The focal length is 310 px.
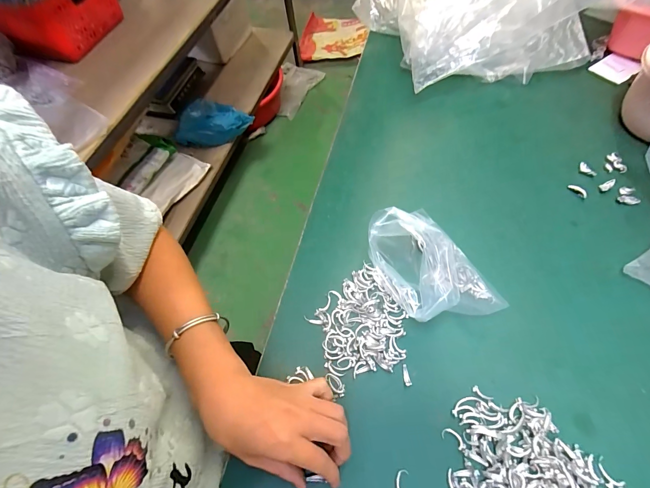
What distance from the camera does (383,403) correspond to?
0.992 feet

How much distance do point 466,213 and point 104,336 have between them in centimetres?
39.0

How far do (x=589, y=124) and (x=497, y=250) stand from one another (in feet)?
0.850

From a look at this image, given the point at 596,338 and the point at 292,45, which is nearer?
the point at 596,338

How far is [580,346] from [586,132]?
31.0 cm

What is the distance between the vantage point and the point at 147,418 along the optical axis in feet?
0.625

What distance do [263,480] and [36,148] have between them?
12.40 inches

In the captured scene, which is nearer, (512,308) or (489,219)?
(512,308)

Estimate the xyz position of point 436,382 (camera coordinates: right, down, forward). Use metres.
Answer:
(0.110, 0.136, 0.307)

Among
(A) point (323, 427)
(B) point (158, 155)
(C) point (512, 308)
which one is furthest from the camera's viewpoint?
(B) point (158, 155)

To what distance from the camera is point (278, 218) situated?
4.310 feet

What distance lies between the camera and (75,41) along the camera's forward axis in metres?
0.865

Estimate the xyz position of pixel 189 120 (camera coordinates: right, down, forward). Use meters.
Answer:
(-0.507, -0.462, 1.167)

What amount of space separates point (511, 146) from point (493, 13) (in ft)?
0.586

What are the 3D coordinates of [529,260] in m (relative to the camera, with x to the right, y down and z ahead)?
(0.238, 0.019, 0.362)

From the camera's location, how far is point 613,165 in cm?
41.3

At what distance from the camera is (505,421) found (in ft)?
0.940

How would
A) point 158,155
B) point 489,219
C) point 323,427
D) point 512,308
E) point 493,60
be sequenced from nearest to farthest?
1. point 323,427
2. point 512,308
3. point 489,219
4. point 493,60
5. point 158,155

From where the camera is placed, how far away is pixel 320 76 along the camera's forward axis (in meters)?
1.598

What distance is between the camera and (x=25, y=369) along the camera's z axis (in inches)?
5.69

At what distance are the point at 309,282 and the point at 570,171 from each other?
37.4 cm

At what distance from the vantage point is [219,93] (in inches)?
51.65
